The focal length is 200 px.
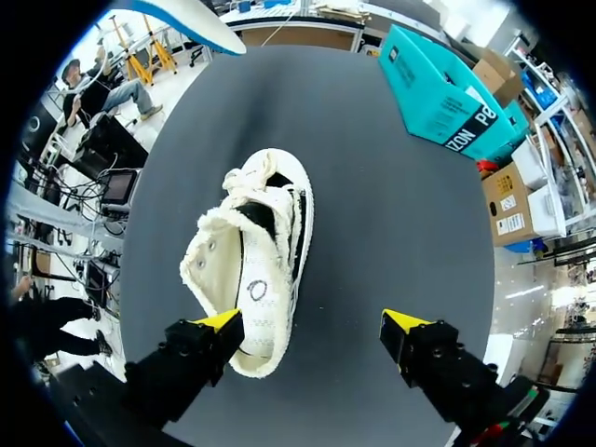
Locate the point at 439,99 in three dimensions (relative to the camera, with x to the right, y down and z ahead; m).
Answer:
(0.207, -0.221, 0.204)

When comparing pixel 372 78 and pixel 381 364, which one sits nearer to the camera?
pixel 381 364

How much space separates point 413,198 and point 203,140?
0.357m

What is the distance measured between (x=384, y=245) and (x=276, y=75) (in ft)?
1.329

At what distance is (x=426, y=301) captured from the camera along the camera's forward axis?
0.798 ft

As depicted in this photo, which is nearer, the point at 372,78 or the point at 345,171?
the point at 345,171

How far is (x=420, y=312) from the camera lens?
0.786 ft

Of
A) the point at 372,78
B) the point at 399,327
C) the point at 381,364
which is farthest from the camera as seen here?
the point at 372,78

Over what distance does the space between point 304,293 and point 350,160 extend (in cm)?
20.2

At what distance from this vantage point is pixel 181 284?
0.718 feet

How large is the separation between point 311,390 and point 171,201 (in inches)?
13.34

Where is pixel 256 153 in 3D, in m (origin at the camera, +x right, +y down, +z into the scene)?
(-0.081, -0.125, 0.267)

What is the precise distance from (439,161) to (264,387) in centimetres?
47.9

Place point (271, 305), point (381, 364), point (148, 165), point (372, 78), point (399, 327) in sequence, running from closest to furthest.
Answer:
point (399, 327) → point (271, 305) → point (381, 364) → point (148, 165) → point (372, 78)

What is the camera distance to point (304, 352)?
0.217 m

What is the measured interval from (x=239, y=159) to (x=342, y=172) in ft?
0.502

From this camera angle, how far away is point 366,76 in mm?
340

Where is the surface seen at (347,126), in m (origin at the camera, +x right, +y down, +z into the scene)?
(0.064, -0.189, 0.292)

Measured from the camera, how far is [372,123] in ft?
0.987

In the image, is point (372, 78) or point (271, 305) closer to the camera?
point (271, 305)

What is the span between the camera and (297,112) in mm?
291

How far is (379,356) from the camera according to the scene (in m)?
0.222

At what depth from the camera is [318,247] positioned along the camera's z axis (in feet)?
0.806
